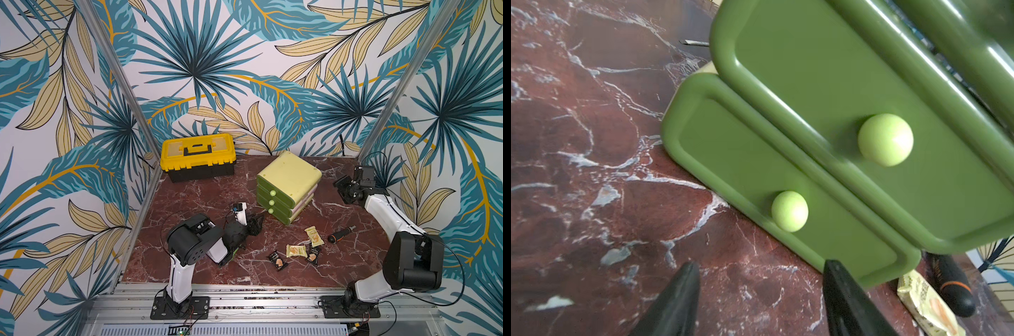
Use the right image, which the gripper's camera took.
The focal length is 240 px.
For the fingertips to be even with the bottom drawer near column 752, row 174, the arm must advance 7 centimeters.
